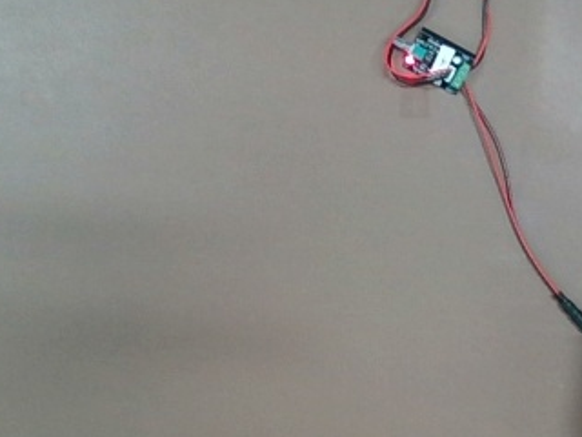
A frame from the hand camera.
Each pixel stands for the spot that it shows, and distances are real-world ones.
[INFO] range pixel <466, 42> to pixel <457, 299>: 211 millimetres.
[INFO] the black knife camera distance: Not in the image.
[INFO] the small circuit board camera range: 554 millimetres.
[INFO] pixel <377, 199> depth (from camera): 581 millimetres.
